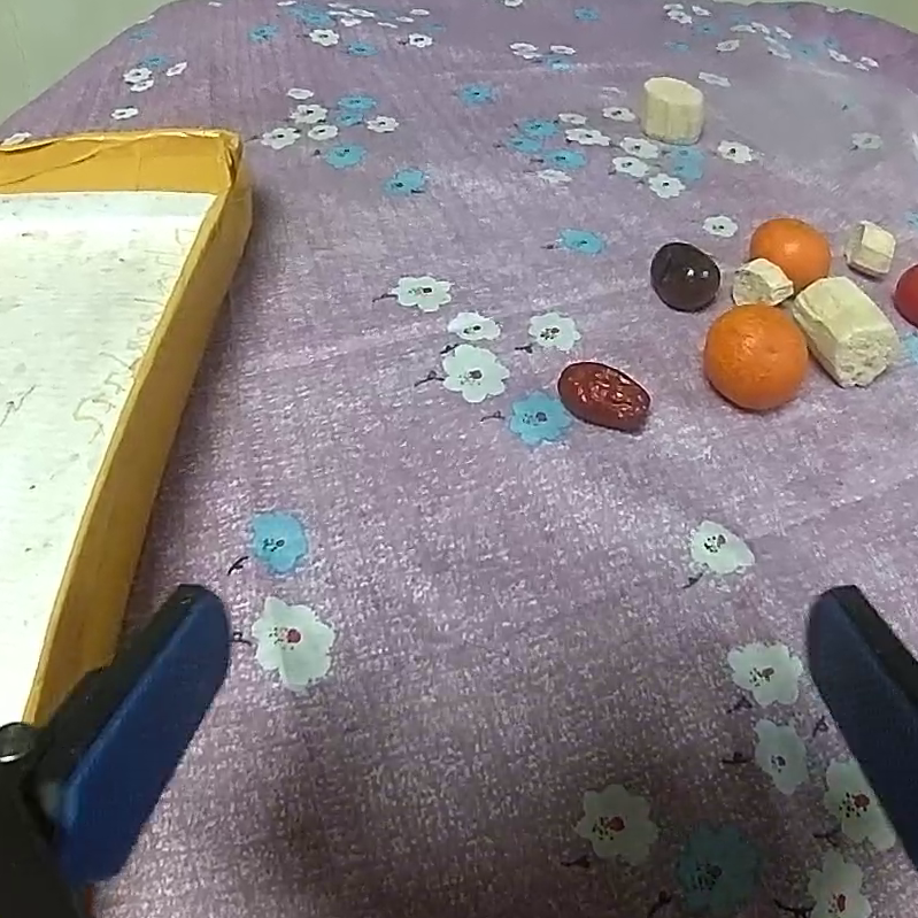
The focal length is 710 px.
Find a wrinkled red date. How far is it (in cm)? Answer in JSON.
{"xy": [599, 394], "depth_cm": 21.7}
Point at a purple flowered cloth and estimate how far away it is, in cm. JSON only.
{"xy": [516, 809], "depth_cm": 13.8}
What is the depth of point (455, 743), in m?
0.149
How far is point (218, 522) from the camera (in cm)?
18.8
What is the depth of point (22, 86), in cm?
116.8
